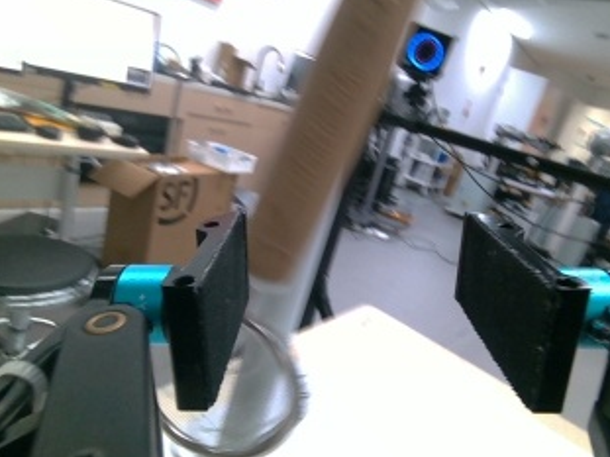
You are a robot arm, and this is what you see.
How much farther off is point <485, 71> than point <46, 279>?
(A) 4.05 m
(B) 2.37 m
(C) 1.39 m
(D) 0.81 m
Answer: (A)
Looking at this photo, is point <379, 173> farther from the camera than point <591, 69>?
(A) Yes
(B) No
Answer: (B)
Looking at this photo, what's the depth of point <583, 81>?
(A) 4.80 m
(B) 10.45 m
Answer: (A)
